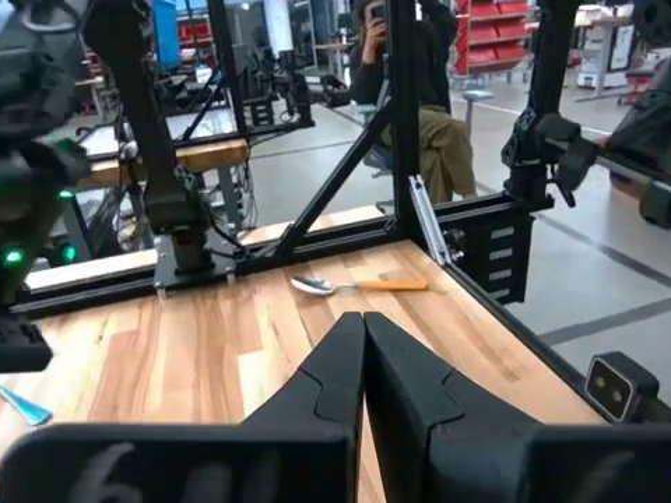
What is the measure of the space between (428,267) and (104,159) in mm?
1460

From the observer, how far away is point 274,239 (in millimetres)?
811

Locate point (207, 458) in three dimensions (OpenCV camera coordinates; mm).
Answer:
(-10, 16, 35)

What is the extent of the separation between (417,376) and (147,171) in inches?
24.20

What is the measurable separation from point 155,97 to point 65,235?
1.75 meters

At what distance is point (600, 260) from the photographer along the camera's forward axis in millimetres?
2476

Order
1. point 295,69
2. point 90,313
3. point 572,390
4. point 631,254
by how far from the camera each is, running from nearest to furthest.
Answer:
point 572,390
point 90,313
point 295,69
point 631,254

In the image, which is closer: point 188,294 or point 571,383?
point 571,383

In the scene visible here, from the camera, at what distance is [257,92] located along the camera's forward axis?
202.4 cm

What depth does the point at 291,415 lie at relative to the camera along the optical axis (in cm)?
5.9

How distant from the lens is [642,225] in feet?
9.23

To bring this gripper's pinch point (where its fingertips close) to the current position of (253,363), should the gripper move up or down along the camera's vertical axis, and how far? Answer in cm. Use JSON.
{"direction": "down", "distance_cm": 11.4}

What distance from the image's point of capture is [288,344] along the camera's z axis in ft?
1.85

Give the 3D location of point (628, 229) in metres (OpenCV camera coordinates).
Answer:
(1.776, -0.132, 2.772)

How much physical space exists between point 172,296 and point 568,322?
6.112 ft

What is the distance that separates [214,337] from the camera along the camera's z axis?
0.59 metres

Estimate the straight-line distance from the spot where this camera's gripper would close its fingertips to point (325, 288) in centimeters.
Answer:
55.8

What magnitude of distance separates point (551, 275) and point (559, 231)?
0.58 metres

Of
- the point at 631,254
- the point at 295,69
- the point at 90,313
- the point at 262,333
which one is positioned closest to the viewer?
the point at 262,333

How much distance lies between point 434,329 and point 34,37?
1.631 feet

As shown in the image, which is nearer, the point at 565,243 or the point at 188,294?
the point at 188,294

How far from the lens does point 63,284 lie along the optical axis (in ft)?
2.40

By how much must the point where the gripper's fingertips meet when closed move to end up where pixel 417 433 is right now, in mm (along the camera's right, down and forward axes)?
(4, 6, -45)

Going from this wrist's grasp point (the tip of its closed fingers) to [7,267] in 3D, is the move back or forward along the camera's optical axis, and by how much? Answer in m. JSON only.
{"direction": "forward", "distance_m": 0.219}

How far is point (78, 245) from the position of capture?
1717mm

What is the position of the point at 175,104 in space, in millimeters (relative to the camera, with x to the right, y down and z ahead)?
(-837, -770, 2342)

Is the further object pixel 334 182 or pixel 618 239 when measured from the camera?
pixel 618 239
